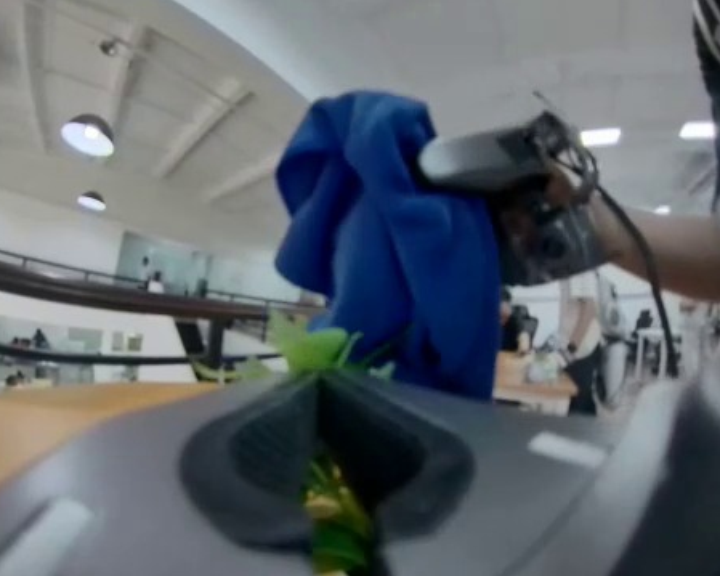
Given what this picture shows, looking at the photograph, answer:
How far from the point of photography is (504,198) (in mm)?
126

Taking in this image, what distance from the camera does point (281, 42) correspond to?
0.844 metres

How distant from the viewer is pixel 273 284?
4.901 m

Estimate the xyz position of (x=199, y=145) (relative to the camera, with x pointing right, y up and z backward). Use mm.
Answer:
(-2067, 1852, -2356)

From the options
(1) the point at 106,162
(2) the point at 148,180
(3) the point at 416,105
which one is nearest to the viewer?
(3) the point at 416,105

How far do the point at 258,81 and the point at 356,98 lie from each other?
4.452ft

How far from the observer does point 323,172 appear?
11.8 cm

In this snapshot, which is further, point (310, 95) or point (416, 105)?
point (310, 95)

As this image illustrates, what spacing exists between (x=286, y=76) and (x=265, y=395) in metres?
1.465

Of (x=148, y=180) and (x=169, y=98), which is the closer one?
(x=169, y=98)

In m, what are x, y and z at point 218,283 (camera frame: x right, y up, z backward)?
(-3.056, 0.037, -4.695)

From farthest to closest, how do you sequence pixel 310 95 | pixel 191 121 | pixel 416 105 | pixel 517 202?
pixel 191 121
pixel 310 95
pixel 517 202
pixel 416 105

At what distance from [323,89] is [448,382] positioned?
167.4 cm

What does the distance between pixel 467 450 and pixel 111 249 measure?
5939 millimetres

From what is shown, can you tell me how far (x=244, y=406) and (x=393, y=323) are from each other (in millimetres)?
79

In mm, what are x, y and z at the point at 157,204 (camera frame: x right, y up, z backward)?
(-3814, 1506, -3401)

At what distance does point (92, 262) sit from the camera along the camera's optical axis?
2.974 m

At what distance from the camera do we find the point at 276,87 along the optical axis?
96.0cm

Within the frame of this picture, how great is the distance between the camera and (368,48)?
101.1cm

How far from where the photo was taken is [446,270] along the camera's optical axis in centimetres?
10.5

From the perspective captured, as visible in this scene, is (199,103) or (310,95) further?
(199,103)

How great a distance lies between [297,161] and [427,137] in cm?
7.1

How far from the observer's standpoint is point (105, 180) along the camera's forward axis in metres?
2.592
